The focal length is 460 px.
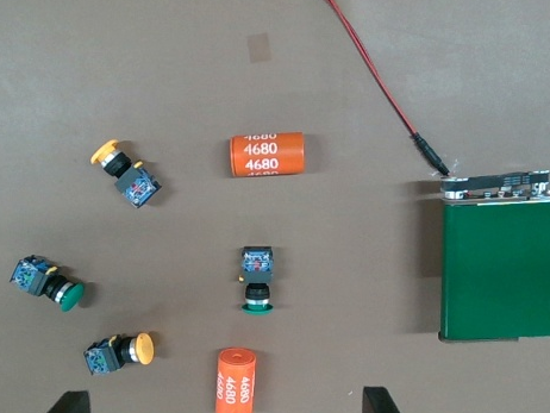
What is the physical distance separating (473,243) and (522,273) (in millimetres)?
61

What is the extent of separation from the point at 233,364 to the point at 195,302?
0.295 ft

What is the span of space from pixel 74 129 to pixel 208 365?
0.337m

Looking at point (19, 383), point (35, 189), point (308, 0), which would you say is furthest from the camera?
point (19, 383)

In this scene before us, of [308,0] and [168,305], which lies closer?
[308,0]

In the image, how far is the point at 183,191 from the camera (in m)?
0.550

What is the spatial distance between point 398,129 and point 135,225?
0.331 m

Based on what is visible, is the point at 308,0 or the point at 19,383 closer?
the point at 308,0

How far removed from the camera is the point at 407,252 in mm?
557

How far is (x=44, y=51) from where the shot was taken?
52.4cm

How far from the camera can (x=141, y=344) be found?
55.1cm

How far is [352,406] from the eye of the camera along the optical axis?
59.0 cm

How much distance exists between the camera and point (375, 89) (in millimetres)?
528

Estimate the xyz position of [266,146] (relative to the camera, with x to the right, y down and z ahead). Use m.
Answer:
(-0.010, -0.063, 0.499)

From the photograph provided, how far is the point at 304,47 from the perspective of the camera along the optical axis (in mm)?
521

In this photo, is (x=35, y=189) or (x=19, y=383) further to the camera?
(x=19, y=383)

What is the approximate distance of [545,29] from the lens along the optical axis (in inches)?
20.28

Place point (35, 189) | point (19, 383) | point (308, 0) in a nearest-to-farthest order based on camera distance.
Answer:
1. point (308, 0)
2. point (35, 189)
3. point (19, 383)

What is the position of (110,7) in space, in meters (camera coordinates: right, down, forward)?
(-0.185, -0.222, 0.516)

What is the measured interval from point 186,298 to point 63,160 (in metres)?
0.223

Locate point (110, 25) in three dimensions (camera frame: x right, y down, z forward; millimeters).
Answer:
(-186, -203, 519)

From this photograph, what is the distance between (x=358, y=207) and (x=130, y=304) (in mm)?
308

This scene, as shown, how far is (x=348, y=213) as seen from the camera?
21.70 inches
